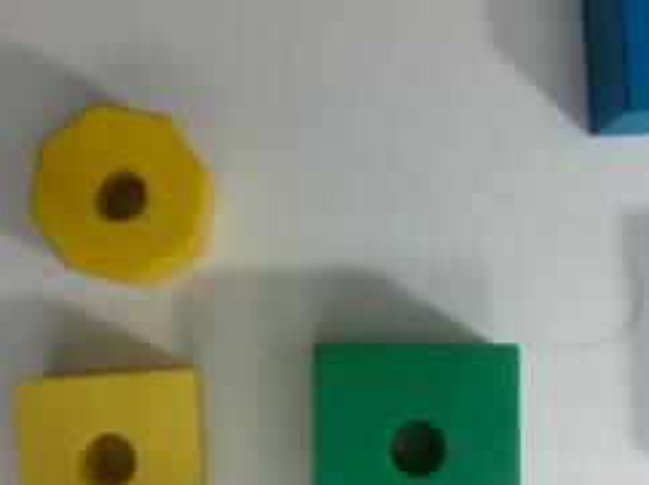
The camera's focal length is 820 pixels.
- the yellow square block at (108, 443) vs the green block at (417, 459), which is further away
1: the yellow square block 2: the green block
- 1
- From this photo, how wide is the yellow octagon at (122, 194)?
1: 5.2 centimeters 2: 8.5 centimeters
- 1
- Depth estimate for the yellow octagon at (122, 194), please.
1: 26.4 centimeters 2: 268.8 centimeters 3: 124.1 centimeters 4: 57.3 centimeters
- 1
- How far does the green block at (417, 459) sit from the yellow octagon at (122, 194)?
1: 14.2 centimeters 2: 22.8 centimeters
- 2
